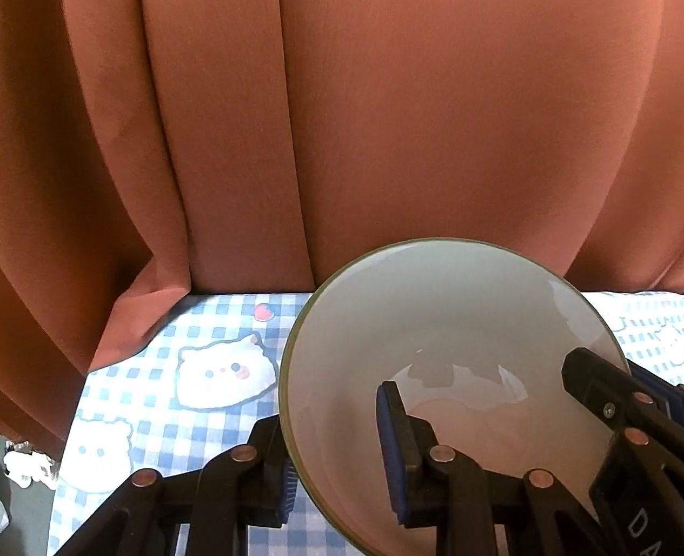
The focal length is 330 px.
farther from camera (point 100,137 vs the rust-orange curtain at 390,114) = rust-orange curtain at 390,114
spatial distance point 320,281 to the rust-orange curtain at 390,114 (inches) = 7.9
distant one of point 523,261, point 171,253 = point 171,253
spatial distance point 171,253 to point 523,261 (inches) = 10.7
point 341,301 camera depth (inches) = 4.7
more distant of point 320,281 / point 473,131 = point 320,281
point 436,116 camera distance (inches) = 9.4
